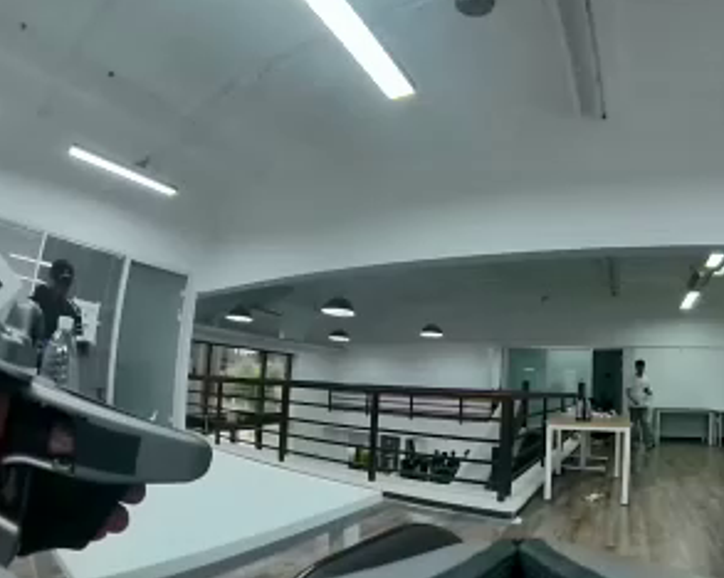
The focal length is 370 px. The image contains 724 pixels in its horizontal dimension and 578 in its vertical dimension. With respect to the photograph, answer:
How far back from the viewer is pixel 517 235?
9.624 ft

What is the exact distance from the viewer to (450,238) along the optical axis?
3348 mm

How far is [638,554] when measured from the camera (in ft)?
4.570

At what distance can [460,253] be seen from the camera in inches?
127.58
